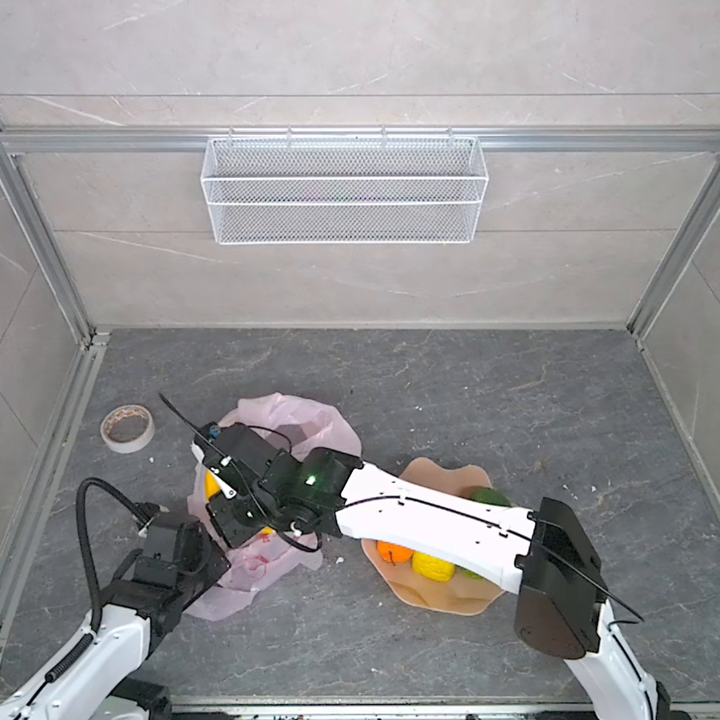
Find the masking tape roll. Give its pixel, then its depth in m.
(116, 411), 1.073 m
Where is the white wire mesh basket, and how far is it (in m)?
(263, 198), 0.898 m
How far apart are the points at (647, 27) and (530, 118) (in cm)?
18.6
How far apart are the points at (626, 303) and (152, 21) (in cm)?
102.1
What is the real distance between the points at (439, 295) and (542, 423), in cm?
33.2
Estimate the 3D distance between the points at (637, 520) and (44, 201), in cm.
115.9
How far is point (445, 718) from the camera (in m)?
0.79
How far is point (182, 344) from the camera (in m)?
1.20
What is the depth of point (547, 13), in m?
0.80
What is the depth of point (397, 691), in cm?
79.7
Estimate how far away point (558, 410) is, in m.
1.10
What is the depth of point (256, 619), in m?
0.86
